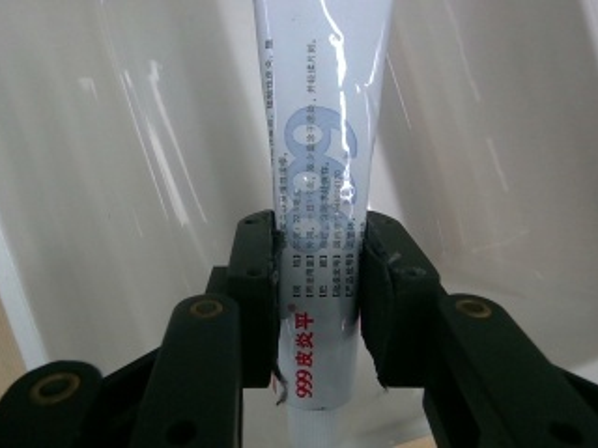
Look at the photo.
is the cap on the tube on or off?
on, closed

Is point (361, 107) less than 0.061 m from the camera? Return a boolean.
false

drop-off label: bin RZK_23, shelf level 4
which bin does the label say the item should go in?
it should go in bin RZK_23.

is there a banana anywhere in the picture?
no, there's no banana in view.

Determine whether the white ointment tube located at (318, 140) is located at a distance greater than 0.06 m from the camera. Return a boolean.
true

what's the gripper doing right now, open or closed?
it's closed around an object.

Can you estimate how far the white ointment tube located at (318, 140) is from point (404, 325) (m)? Just the number.
0.040

Between point (475, 112) and point (404, 325), what's closest to the camera?
point (404, 325)

